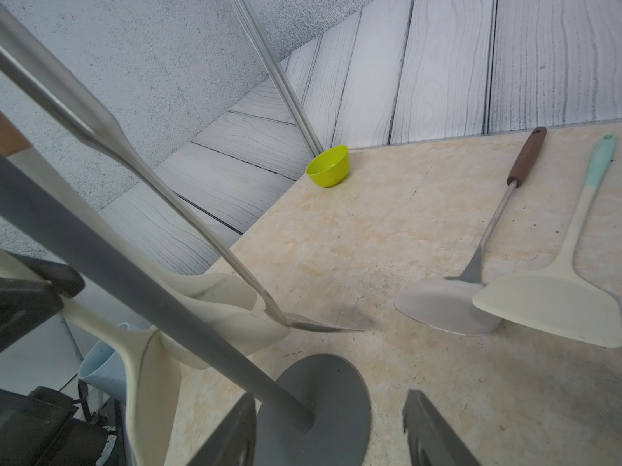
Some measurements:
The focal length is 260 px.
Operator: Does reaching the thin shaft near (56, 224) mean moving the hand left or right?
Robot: left
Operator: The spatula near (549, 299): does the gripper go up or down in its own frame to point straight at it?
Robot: down
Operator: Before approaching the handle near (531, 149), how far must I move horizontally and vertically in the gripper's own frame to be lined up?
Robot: 10.6 in right, then 1.6 in up
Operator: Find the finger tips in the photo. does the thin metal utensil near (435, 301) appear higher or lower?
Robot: higher
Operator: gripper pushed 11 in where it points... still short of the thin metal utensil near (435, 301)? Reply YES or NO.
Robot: NO
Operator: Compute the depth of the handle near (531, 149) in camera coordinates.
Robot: 14.1 in
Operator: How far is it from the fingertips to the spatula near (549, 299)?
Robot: 8.7 in
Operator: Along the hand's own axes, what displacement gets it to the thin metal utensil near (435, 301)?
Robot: 4.1 in right, then 3.2 in down, then 6.3 in forward
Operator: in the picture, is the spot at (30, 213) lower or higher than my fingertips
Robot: higher
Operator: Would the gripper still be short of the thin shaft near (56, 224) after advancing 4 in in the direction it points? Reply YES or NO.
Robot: NO
